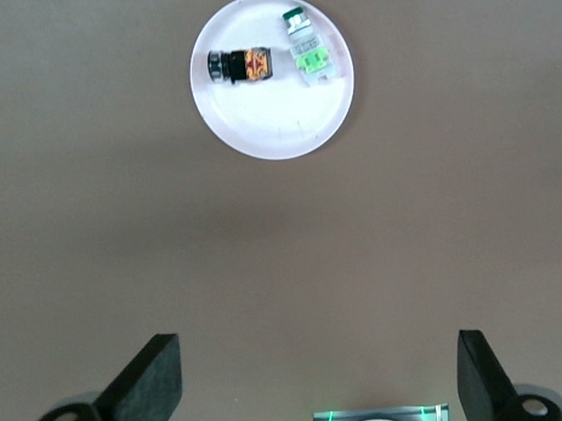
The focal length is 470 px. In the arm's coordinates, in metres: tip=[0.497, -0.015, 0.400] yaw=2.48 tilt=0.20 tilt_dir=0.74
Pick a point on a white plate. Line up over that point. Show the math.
White plate: at (279, 117)
Going straight down, the gripper lands at: (354, 117)
Error right in the picture ≈ -0.089 m
Error up in the picture ≈ 0.003 m
Picture right, in the arm's axes = (cos(yaw), sin(yaw)) = (cos(2.48), sin(2.48)) = (-0.789, 0.614)
Picture up, in the arm's axes = (-sin(yaw), cos(yaw)) = (-0.614, -0.789)
Move = error right × picture right + error up × picture up = -0.089 × (-0.789, 0.614) + 0.003 × (-0.614, -0.789) = (0.068, -0.057) m
Target = tip + move = (0.497, -0.015) + (0.068, -0.057) = (0.565, -0.072) m
Distance to move = √(0.068² + (-0.057)²) = 0.089 m
Lined up to begin with (within 0.02 m)? 0.089 ≥ 0.02, so no
